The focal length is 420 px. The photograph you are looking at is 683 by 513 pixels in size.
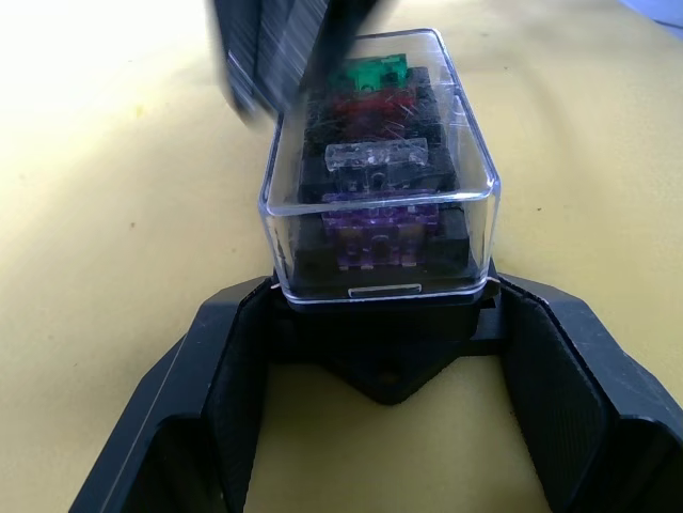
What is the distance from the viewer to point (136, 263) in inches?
4.71

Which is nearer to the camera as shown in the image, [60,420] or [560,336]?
[560,336]

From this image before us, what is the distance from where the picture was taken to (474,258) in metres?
0.075

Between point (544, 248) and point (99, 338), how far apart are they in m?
0.116

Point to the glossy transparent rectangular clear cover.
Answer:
(380, 160)

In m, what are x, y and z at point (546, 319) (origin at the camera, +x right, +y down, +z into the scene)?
(0.035, 0.011, 0.070)

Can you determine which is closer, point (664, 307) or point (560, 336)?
point (560, 336)

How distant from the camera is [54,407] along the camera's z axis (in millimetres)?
92

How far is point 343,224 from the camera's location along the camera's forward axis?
0.074 meters

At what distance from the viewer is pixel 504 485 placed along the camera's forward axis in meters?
0.077

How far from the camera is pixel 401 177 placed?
77 mm

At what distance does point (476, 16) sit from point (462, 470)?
8.36 inches

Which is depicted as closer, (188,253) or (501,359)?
(501,359)

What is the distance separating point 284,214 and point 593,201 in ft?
0.317

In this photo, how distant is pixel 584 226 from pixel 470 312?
5.8 centimetres

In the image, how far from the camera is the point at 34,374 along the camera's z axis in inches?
3.89

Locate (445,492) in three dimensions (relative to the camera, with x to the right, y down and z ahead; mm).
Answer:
(20, 44, 78)

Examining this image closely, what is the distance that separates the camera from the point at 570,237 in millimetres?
112
